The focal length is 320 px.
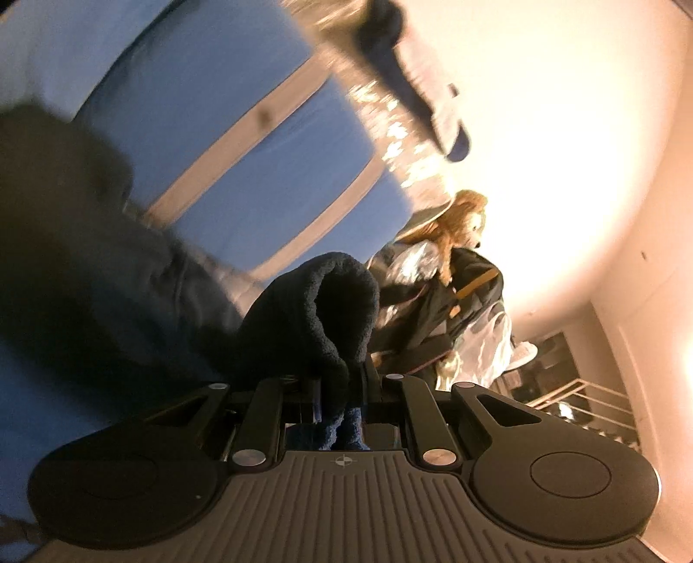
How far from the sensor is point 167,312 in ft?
1.19

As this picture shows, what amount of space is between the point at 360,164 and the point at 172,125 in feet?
1.00

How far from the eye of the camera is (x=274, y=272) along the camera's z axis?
57.6cm

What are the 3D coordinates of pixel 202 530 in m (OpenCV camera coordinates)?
(-0.024, 0.040, 0.037)

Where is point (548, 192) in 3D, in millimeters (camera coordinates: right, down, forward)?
(938, -437, 1204)

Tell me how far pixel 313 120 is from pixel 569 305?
11.573ft

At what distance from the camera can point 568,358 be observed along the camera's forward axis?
3147mm

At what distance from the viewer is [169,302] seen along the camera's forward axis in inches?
14.59

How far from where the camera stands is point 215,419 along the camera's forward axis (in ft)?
0.24

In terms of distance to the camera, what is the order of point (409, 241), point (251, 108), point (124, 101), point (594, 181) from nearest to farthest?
point (124, 101) → point (251, 108) → point (409, 241) → point (594, 181)

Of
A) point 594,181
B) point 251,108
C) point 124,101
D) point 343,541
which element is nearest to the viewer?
point 343,541

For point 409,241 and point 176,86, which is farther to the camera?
point 409,241

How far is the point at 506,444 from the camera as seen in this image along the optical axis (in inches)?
2.31

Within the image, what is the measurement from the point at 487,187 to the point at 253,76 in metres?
1.04

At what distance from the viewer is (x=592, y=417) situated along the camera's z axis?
2.57 metres

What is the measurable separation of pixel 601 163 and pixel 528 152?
53.6cm

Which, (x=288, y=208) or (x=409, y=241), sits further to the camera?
(x=409, y=241)

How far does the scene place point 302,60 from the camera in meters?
0.34

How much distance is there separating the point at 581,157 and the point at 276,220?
1.33 m

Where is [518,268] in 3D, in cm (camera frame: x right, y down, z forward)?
(111.0, -11.9, 182.5)

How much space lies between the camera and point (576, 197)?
4.141 ft

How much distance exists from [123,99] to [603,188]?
1.92m

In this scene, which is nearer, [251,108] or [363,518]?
[363,518]
